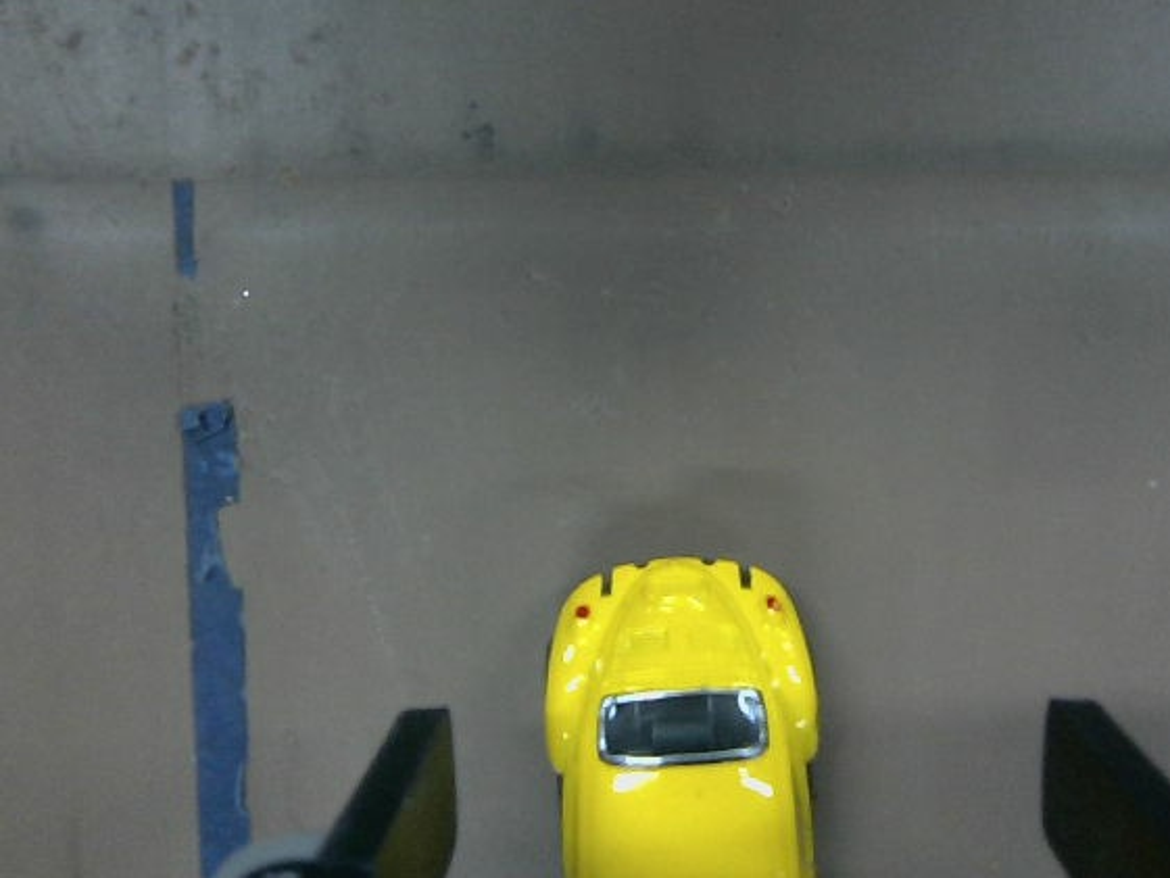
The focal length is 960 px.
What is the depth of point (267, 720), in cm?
18.1
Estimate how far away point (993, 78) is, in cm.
17.7
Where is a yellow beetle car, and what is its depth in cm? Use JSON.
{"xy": [683, 730], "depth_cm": 15.1}
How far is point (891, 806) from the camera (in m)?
0.18
